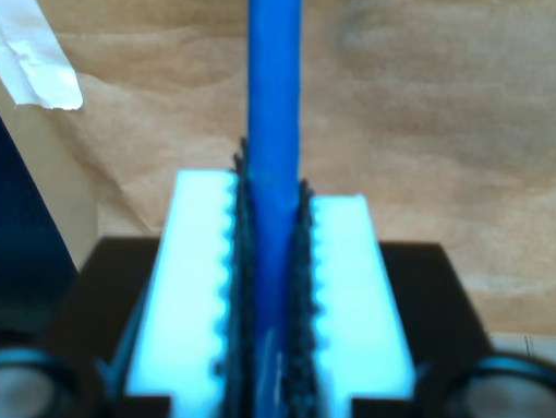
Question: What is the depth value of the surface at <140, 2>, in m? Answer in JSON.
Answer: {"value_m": 0.332}

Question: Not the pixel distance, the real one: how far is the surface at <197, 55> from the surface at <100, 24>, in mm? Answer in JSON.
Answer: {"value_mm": 51}

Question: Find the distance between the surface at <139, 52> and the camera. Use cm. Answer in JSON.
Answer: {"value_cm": 35.4}

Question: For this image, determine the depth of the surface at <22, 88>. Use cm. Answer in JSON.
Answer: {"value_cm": 38.2}

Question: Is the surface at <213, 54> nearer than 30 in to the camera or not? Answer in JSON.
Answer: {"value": true}

